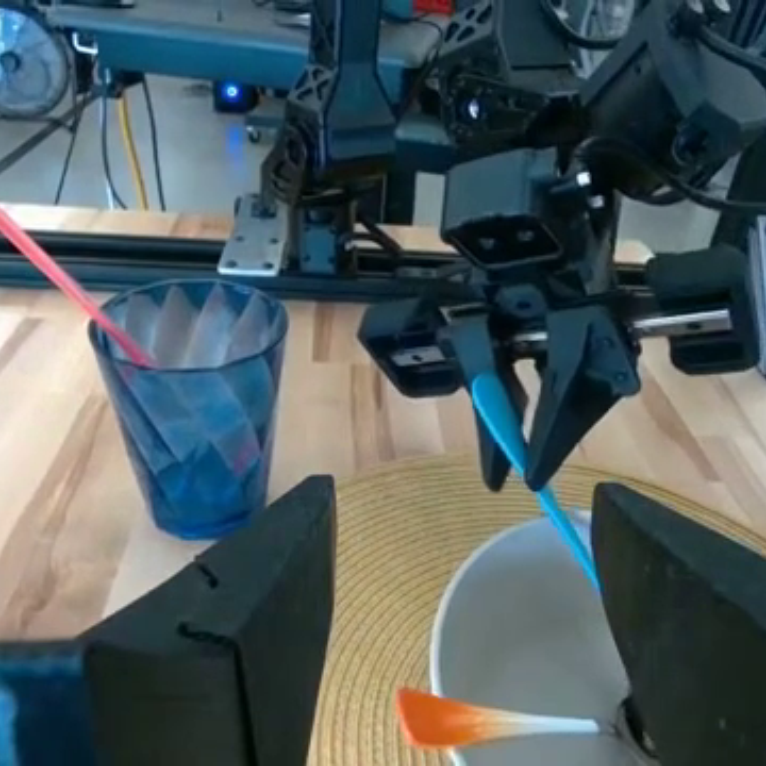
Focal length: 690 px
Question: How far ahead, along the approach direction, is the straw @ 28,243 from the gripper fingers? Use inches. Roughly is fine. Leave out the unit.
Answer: 7

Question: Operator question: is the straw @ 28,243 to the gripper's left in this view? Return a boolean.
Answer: true

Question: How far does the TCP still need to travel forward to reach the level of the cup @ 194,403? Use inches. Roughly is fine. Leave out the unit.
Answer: 7

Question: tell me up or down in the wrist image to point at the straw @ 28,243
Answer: up

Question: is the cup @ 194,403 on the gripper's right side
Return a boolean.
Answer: false

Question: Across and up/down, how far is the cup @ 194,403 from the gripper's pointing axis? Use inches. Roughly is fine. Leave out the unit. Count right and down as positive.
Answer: [-4, 2]

